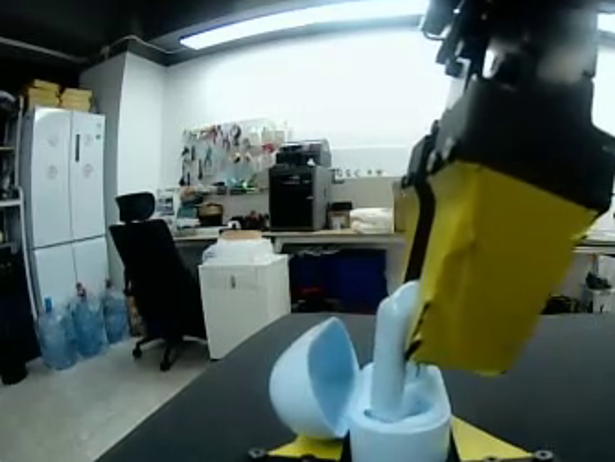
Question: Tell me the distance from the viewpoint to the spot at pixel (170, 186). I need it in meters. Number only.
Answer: 3.76

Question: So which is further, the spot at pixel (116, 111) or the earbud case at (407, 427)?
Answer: spot at pixel (116, 111)

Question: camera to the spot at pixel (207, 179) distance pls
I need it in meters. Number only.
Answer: 3.58

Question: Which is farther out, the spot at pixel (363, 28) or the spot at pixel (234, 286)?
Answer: spot at pixel (363, 28)

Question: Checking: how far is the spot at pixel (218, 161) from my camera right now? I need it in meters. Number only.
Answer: 3.53

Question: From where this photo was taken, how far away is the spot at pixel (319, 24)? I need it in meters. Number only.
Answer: 3.17

